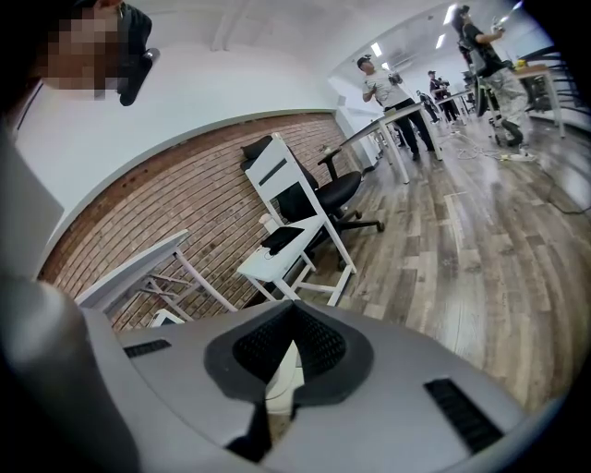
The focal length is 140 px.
how far away is the point at (237,229) from the camera in this shot
[a] 64.6 inches [b] 40.6 inches [c] 16.0 inches [d] 25.5 inches
b
how far away is the point at (307,158) from the camera in this shot
[a] 33.9 inches [b] 113.1 inches [c] 61.9 inches [d] 18.5 inches
c
how far away is the point at (318,133) from the camera in this shot
[a] 36.4 inches [b] 18.9 inches [c] 70.0 inches [d] 134.8 inches
c
